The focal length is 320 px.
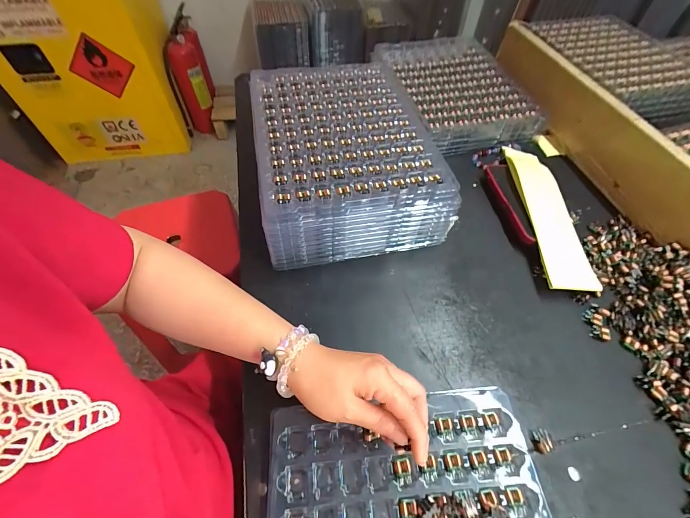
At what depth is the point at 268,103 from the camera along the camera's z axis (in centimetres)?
48.5

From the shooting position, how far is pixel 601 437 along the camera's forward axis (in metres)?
0.321

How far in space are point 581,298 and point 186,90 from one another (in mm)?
1963

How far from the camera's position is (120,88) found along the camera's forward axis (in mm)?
1397

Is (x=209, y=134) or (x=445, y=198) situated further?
(x=209, y=134)

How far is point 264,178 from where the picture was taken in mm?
384

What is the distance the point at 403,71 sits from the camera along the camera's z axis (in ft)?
2.120

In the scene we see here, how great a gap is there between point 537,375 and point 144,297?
40.9cm

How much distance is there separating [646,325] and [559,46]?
0.656 metres

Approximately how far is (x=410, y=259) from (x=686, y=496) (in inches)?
13.54

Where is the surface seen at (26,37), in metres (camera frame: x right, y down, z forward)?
(-1.236, -0.861, 1.237)

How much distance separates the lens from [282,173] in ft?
1.293

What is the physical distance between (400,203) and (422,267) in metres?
0.104

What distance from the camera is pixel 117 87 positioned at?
139.6 centimetres

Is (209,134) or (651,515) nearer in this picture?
(651,515)

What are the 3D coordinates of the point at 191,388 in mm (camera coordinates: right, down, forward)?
(-209, 176, 433)

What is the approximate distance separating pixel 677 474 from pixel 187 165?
6.344 feet

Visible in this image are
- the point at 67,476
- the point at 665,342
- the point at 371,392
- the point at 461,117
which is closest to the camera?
the point at 67,476

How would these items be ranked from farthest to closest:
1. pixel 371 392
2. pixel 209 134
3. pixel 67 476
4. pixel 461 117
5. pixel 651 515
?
1. pixel 209 134
2. pixel 461 117
3. pixel 651 515
4. pixel 371 392
5. pixel 67 476

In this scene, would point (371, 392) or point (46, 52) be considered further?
point (46, 52)

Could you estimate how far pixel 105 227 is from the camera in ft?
0.906

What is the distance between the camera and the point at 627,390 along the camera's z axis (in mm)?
348

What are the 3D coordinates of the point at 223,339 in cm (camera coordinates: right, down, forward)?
(-10.7, 7.1, 28.1)
